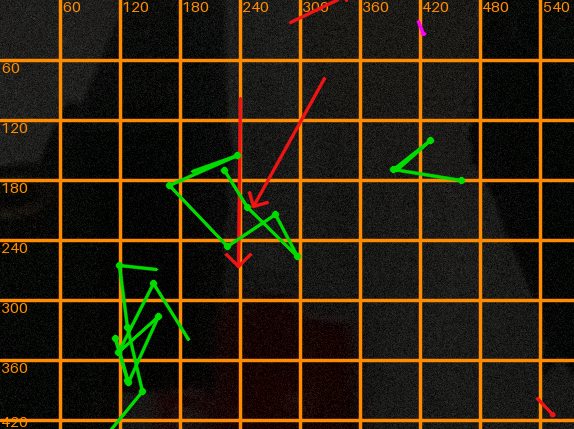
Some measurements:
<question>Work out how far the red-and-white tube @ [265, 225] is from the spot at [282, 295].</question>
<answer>0.008m.</answer>
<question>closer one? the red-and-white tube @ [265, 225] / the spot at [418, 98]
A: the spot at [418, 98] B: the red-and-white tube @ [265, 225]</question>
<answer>B</answer>
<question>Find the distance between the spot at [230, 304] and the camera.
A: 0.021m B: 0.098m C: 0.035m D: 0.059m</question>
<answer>B</answer>
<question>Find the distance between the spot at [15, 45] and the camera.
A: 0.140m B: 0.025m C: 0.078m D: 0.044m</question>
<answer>A</answer>
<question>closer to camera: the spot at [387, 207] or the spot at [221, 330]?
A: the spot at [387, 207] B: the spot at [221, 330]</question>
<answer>B</answer>
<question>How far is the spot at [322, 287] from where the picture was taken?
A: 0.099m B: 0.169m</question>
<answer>A</answer>
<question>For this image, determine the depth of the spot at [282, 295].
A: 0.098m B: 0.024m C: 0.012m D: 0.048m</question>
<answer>A</answer>
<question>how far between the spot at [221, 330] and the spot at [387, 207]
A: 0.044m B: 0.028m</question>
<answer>A</answer>
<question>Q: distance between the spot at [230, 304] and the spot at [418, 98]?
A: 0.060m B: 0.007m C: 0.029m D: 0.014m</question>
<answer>A</answer>
